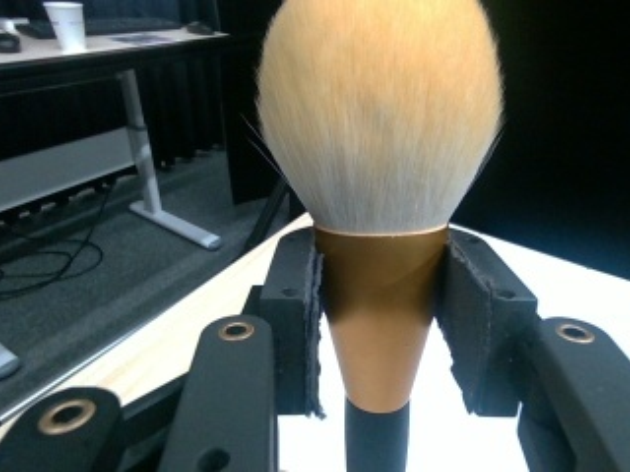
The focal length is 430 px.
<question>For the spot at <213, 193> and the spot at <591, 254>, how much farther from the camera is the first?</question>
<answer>About 1.5 metres</answer>
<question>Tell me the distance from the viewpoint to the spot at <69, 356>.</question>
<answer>About 1.2 metres</answer>
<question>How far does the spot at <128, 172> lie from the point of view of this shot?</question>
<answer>About 2.2 metres</answer>
